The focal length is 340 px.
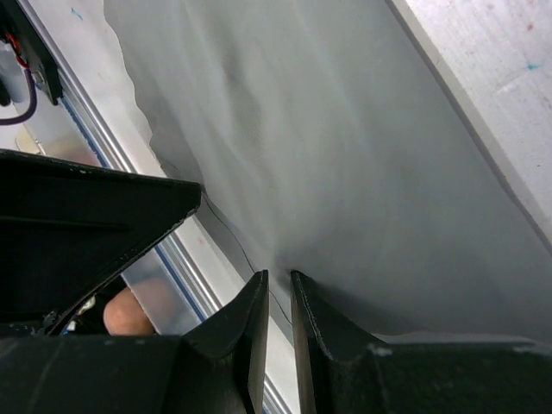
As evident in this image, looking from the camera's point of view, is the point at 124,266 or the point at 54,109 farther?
the point at 54,109

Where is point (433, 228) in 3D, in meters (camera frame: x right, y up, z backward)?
(0.037, -0.004, -0.084)

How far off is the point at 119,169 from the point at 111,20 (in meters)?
0.155

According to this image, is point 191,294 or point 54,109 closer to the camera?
point 191,294

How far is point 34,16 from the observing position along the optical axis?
280 mm

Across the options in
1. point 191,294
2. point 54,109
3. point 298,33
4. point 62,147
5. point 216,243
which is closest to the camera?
point 298,33

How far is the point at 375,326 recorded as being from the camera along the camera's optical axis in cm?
12.2

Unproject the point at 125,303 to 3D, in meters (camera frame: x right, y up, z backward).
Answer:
(-0.368, -0.212, -0.787)

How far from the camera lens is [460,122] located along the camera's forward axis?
67 millimetres

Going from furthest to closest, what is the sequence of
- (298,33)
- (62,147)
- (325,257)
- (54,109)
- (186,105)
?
(62,147) → (54,109) → (186,105) → (325,257) → (298,33)

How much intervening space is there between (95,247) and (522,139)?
14.4cm

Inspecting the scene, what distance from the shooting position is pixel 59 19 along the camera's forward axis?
0.780 feet

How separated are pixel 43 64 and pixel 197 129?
0.241 metres

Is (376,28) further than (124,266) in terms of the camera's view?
No

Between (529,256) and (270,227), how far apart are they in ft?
0.309

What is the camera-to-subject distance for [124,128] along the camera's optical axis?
24.5 centimetres

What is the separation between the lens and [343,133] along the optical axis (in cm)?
9.2

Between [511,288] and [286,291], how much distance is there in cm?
10.0

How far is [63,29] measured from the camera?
242mm

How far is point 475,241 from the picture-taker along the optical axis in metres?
0.077

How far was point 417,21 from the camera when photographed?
65 millimetres

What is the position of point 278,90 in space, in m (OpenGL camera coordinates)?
(-0.001, 0.037, -0.104)

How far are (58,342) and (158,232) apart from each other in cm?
12.0
